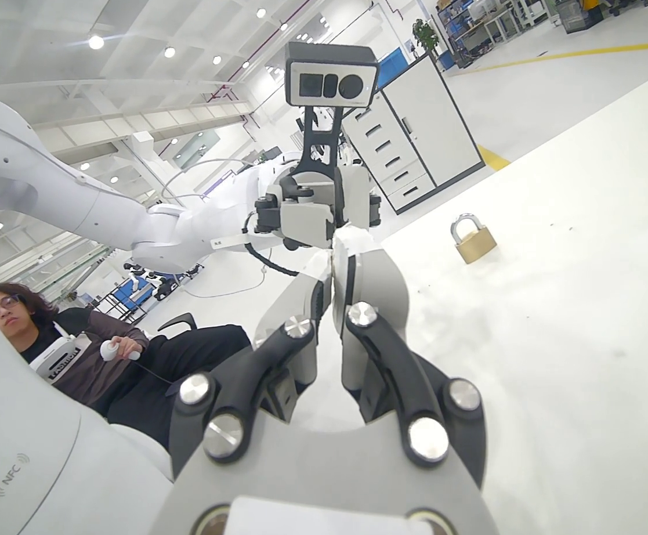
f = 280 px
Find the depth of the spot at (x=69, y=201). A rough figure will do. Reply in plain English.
Its depth is about 38 centimeters.
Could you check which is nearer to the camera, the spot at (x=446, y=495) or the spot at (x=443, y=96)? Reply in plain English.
The closer one is the spot at (x=446, y=495).
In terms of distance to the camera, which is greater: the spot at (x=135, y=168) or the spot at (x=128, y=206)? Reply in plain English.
The spot at (x=135, y=168) is the more distant one.
